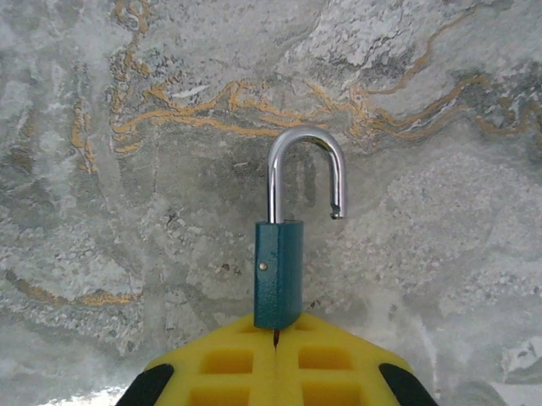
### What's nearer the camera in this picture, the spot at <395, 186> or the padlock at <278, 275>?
The padlock at <278, 275>

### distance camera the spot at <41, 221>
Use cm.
9.8 centimeters

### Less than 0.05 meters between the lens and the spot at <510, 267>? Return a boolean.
False

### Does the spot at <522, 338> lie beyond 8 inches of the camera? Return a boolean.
False

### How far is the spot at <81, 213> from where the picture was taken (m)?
0.099 meters

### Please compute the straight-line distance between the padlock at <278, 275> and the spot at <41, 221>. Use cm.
7.5 centimeters

